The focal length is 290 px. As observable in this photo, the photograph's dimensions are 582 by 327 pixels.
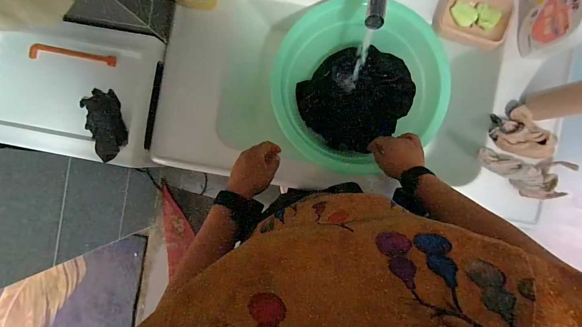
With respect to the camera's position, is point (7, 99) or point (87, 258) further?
point (87, 258)

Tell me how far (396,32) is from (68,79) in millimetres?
759

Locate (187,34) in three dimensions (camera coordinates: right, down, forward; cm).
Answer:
(-21.3, -26.6, 60.9)

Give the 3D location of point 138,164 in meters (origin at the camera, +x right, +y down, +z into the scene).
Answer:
(-0.303, 0.001, 0.588)

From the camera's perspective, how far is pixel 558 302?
157 mm

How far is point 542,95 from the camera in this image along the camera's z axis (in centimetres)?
51.5

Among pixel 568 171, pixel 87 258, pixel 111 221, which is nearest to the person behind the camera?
pixel 568 171

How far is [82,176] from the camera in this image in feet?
3.126

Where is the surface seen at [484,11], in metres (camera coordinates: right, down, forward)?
(0.362, -0.285, 0.551)

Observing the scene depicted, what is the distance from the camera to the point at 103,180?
1055 mm

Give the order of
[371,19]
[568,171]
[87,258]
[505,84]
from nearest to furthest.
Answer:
[371,19]
[568,171]
[505,84]
[87,258]

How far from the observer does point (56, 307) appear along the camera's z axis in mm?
1436

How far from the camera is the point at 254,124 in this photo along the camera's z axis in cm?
74.9

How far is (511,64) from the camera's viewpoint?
23.13 inches

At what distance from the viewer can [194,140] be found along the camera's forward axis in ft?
2.210

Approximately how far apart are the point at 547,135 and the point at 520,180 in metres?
0.088

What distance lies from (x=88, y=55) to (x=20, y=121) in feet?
0.775

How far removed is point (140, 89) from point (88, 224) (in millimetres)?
675

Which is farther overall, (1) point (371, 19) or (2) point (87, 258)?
(2) point (87, 258)

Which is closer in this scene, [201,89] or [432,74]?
[432,74]

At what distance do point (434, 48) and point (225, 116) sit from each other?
0.465m

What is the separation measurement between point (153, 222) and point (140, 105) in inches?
38.58

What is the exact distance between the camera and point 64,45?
57.2 centimetres
